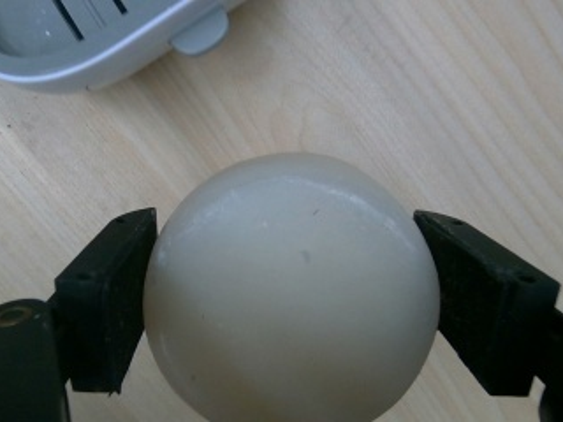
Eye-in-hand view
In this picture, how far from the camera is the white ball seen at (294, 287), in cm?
Around 7.8 cm
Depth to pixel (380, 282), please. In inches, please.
Around 3.1 in
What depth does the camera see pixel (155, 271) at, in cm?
Around 8.0 cm
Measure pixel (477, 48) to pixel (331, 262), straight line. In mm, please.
Around 147 mm
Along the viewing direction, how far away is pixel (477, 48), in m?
Around 0.175 m
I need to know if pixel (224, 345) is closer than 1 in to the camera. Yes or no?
No
